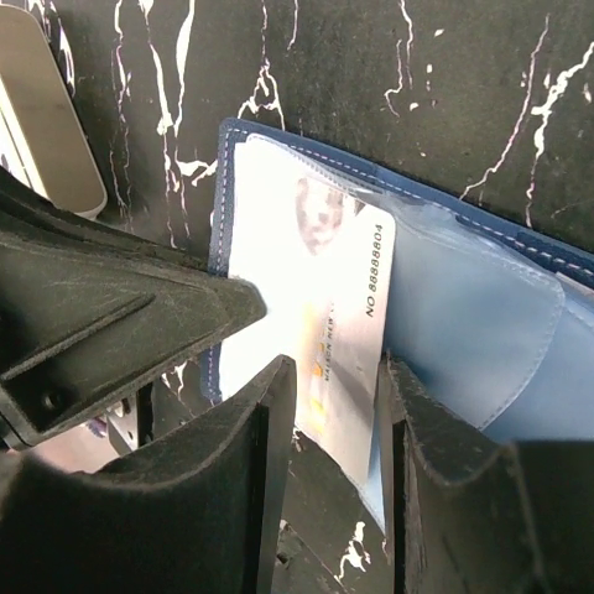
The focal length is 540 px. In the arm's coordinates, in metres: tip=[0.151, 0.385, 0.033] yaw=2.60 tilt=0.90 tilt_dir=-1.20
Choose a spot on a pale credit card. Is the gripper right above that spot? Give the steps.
Pale credit card: pixel (312, 240)
Where the gripper would land: (351, 357)
Gap right in the picture ≈ -0.015 m
Gap up in the picture ≈ 0.032 m
Picture right, in the arm's axes = (cos(yaw), sin(yaw)) = (cos(2.60), sin(2.60)) = (-0.857, 0.516)
Picture up, in the arm's axes = (-sin(yaw), cos(yaw)) = (-0.516, -0.857)
Move = gap right × picture right + gap up × picture up = -0.015 × (-0.857, 0.516) + 0.032 × (-0.516, -0.857) = (-0.004, -0.035) m
Goal = tip + move = (0.151, 0.385) + (-0.004, -0.035) = (0.147, 0.350) m
Distance to move = √((-0.004)² + (-0.035)²) = 0.035 m
Lined up (within 0.02 m)? 0.035 ≥ 0.02, so no
